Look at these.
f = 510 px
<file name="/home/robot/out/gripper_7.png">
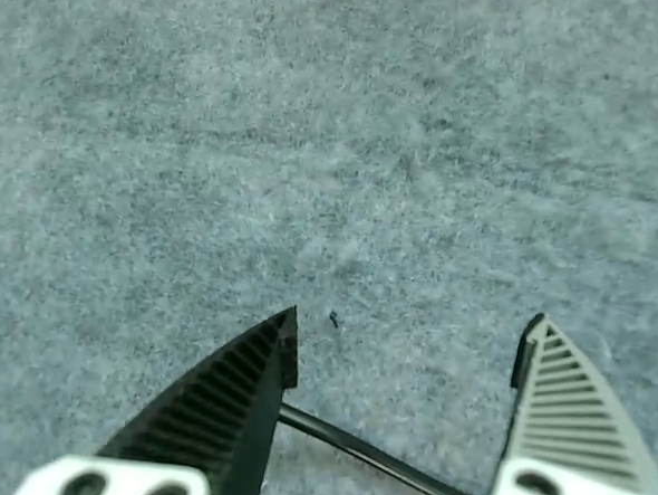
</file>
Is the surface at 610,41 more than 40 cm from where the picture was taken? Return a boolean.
false
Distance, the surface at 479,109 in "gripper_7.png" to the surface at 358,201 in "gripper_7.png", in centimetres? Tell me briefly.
Somewhere around 4.9 cm.
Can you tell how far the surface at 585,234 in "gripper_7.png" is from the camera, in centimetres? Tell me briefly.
Looks like 15.5 cm.
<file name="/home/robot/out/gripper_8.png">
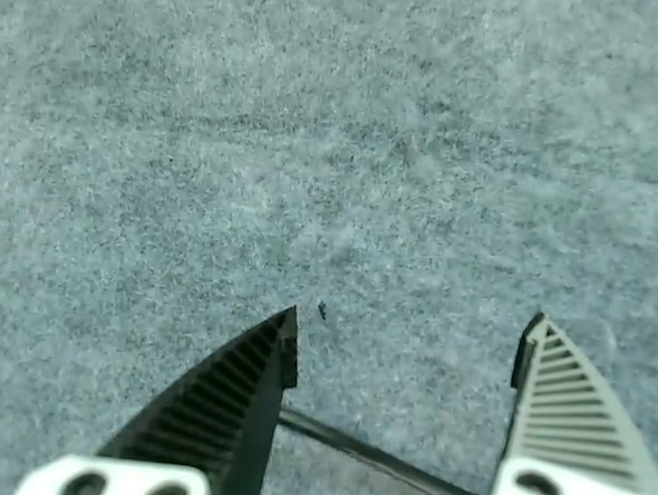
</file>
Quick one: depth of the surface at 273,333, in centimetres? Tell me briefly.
12.1 cm.
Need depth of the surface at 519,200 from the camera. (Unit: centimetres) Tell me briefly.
Looks like 15.4 cm.
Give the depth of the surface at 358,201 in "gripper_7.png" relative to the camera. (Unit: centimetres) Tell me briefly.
16.3 cm or so.
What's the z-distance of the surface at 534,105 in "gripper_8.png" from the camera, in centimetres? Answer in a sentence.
The surface at 534,105 in "gripper_8.png" sits about 15.9 cm away.
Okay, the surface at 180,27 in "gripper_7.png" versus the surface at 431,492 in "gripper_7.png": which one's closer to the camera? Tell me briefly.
The surface at 431,492 in "gripper_7.png".
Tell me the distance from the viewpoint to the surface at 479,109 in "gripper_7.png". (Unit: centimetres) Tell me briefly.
Estimated at 16.6 cm.
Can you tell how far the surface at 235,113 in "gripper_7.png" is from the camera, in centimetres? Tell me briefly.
About 17.3 cm.
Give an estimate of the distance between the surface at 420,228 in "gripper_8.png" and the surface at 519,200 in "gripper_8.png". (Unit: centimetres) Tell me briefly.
About 3.0 cm apart.
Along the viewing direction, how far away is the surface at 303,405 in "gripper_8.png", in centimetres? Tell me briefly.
Looks like 14.9 cm.
